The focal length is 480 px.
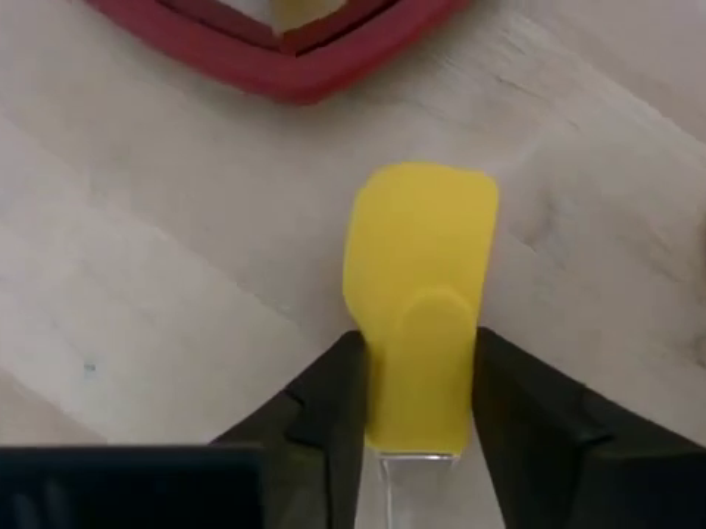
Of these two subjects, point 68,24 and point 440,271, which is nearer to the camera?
point 440,271

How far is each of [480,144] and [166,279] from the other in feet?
0.26

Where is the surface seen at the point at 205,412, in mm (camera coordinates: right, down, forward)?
(-34, 34, 110)

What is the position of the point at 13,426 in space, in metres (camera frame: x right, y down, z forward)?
(-0.077, 0.037, 0.109)

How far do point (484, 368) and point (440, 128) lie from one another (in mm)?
57

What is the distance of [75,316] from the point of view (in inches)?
4.36

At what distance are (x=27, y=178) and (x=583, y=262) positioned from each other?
0.13 metres

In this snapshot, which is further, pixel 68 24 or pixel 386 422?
pixel 68 24

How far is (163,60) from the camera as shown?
0.375 feet

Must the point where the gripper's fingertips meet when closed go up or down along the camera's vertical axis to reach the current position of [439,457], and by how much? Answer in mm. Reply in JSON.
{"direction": "down", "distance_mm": 21}

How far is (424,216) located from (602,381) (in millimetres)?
60

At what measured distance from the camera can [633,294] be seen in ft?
0.36

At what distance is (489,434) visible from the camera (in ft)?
0.29

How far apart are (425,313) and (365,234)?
20mm

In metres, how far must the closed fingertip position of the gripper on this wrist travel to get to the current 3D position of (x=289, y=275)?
0.03

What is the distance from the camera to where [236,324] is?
0.363 ft

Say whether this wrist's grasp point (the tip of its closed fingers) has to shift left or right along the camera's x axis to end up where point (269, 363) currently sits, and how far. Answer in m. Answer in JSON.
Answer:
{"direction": "left", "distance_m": 0.033}

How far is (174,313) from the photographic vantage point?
0.364 ft

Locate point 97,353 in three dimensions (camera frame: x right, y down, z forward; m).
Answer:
(-0.058, 0.020, 0.110)

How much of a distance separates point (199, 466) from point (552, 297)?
96mm

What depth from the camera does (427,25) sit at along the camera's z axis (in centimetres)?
10.6

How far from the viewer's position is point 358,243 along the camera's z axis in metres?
0.10

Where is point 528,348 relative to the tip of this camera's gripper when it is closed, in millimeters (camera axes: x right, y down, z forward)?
(27, 0, 1)

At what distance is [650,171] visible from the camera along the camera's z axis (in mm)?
112
